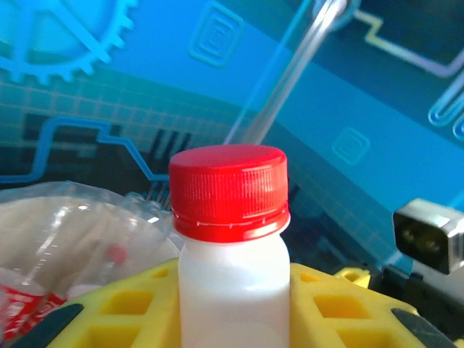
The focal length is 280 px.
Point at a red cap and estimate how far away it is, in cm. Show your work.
Location: (229, 188)
Edges: (170, 196), (287, 191)
Size in the image = √((287 − 170)² + (196 − 191)²) = 117 px
Actual size ≈ 2.8 cm
Distance = focal length × actual size / size in the image = 280 × 2.8 / 117 = 6.7 cm
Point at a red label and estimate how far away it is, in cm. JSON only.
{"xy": [23, 304], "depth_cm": 28.9}
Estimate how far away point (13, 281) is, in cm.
29.5
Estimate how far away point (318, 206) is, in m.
0.765
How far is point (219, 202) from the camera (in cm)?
6.2
